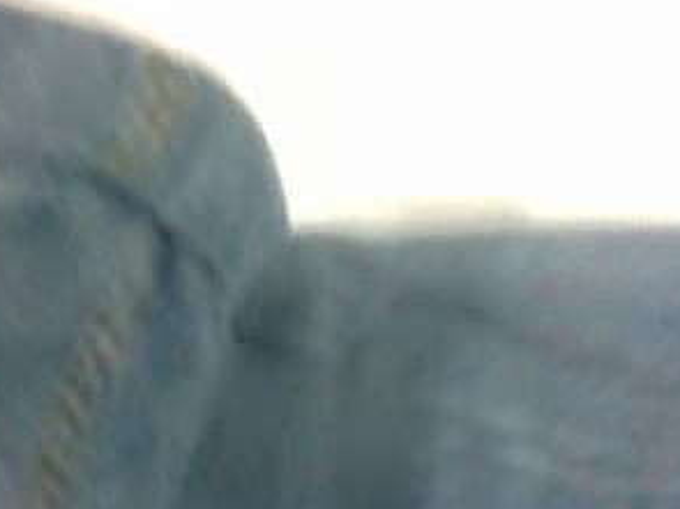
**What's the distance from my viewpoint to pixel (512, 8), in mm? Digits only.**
362

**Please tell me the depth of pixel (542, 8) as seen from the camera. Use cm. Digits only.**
35.9

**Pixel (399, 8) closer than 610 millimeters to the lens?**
Yes

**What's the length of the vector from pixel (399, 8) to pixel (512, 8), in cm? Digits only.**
3.1

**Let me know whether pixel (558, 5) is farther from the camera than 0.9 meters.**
No

